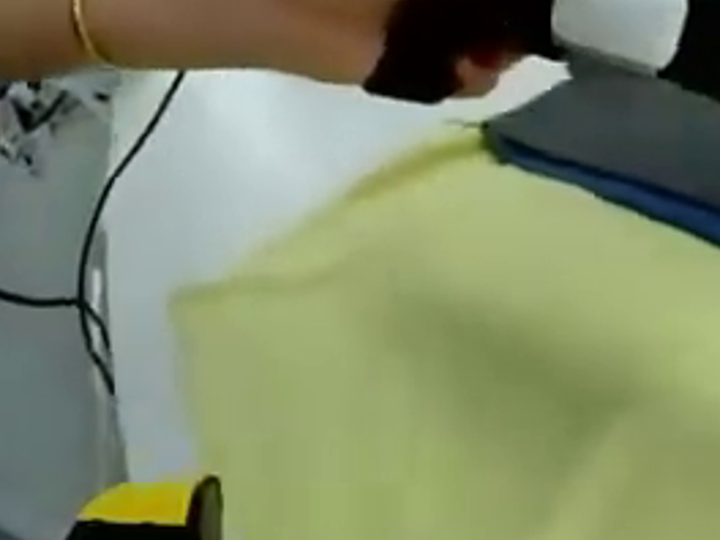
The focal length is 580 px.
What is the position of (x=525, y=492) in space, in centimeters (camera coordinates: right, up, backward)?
(5.0, -7.4, -17.6)

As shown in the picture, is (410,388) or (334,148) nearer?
(410,388)

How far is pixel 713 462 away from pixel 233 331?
248 mm

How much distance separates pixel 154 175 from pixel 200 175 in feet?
0.347

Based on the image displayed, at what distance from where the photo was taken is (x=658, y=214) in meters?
0.249

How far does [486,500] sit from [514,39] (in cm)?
15.3

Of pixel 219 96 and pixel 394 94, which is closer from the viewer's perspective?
pixel 394 94

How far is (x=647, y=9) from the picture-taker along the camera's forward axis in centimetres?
13.5

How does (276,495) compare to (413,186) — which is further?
(413,186)

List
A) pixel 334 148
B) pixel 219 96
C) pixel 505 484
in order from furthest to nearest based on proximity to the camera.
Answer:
pixel 219 96, pixel 334 148, pixel 505 484

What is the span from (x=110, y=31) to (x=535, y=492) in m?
0.224

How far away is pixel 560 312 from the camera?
231mm

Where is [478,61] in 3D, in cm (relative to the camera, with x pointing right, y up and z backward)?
(3.9, 7.3, -19.0)

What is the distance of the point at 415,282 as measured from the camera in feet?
0.943

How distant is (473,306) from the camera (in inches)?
10.09

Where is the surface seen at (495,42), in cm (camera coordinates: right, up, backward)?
(4.3, 7.7, -18.2)

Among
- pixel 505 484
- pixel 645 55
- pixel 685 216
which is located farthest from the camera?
pixel 685 216

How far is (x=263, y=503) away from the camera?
219mm

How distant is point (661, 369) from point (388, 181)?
9.05 inches

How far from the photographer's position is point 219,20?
190 millimetres

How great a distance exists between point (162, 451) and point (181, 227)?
9.42 inches

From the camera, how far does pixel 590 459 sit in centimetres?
17.4

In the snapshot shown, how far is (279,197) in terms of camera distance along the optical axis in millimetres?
432
